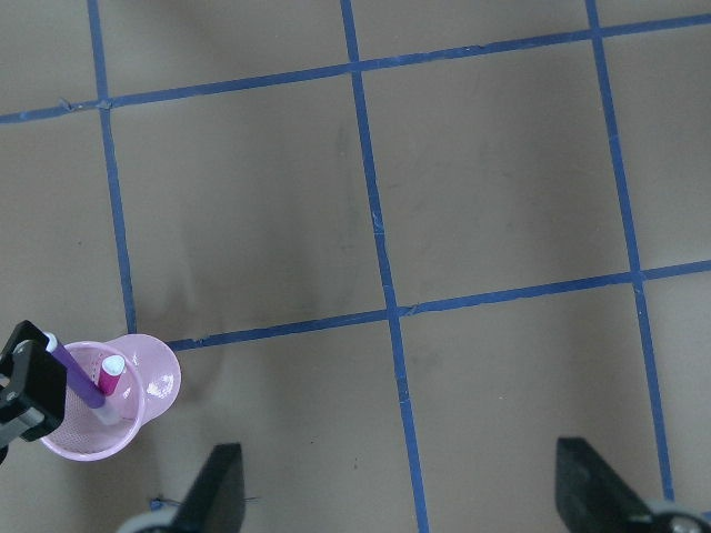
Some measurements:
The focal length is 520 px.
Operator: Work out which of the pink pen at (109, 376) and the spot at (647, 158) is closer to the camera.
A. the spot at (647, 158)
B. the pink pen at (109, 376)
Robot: B. the pink pen at (109, 376)
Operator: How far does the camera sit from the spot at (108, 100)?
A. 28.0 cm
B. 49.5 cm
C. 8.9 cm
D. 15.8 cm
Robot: B. 49.5 cm
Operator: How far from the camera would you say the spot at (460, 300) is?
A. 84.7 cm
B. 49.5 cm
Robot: B. 49.5 cm
